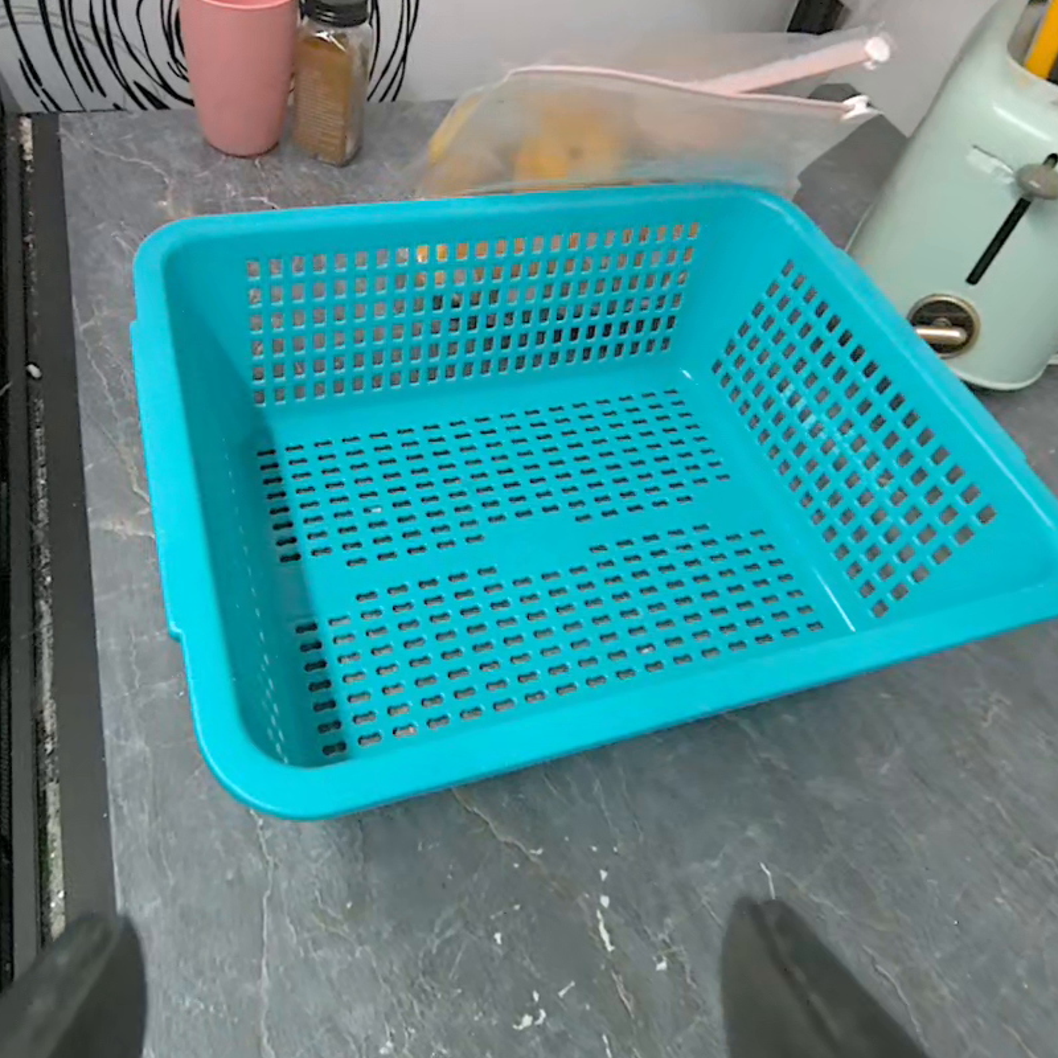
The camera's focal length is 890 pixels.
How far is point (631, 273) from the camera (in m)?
0.49
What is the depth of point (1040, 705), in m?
0.43
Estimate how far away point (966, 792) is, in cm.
39.6
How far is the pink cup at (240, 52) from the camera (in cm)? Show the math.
Physical span ≈ 7.0 cm
Edge pixels: (185, 52), (294, 52)
Apparent span = 294 − 185 = 109 px
Distance = focal length × physical span ÷ apparent span = 890 × 7.0 ÷ 109 = 57.2 cm
